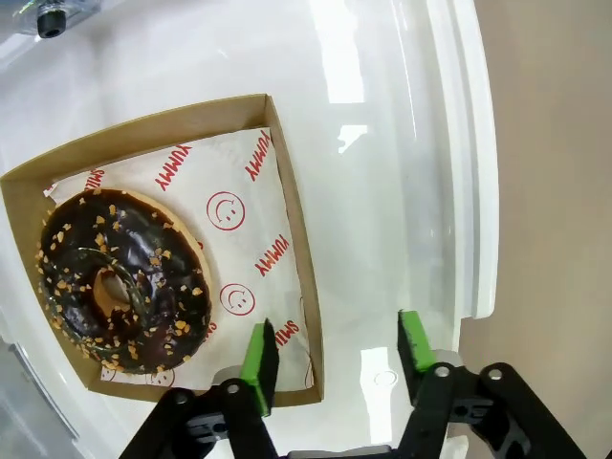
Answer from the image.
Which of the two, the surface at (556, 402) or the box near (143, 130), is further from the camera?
The surface at (556, 402).
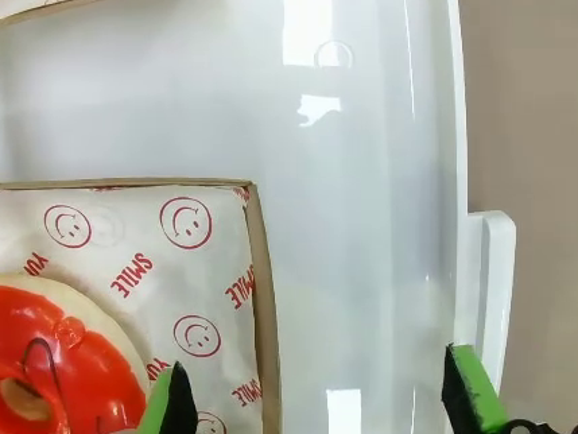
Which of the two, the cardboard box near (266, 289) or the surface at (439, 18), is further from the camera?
The cardboard box near (266, 289).
